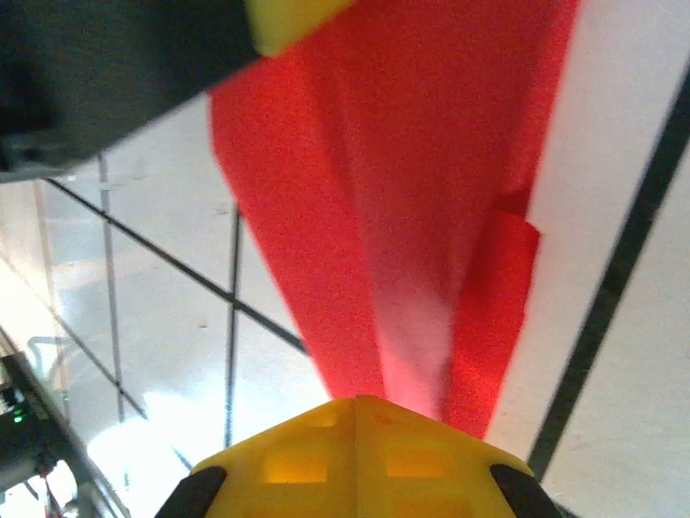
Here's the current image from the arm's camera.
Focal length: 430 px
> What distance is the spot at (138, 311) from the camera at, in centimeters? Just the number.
20
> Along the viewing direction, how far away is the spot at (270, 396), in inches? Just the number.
6
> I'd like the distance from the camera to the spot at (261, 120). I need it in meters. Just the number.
0.12
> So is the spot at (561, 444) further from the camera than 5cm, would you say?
yes
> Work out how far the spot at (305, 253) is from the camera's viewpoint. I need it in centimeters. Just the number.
12
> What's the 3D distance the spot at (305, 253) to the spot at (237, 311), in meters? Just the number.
0.04
